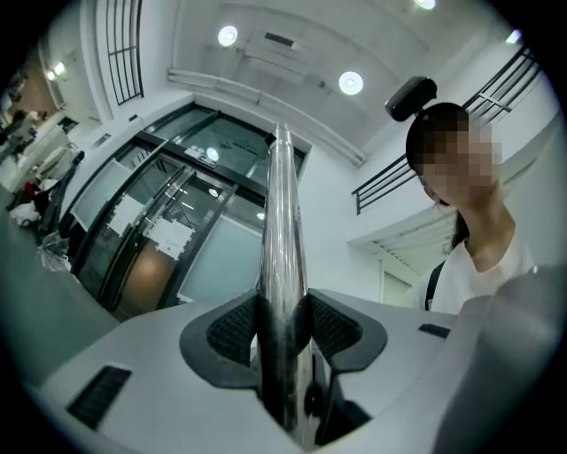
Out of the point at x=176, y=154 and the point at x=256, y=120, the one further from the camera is the point at x=256, y=120.
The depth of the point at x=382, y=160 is 2.34 m.
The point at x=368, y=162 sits 2.78 m from the camera.
